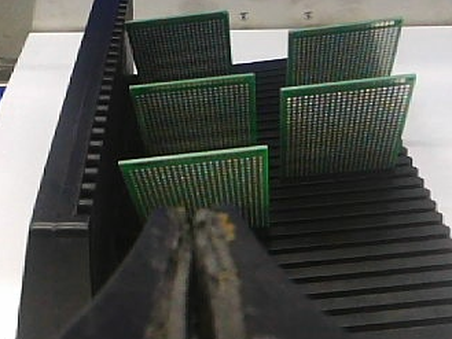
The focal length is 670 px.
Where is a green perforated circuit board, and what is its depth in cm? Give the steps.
Pixel: (341, 128)
Endpoints: (281, 132), (404, 121)
Size in the image = sqrt((404 - 281)^2 + (132 - 121)^2) = 123 px
Physical size ≈ 6.0 cm
Depth = focal length * physical size / size in the image = 670 * 6.0 / 123 = 32.7 cm
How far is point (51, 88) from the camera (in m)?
0.500
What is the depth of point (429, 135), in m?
0.446
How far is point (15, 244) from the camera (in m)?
0.358
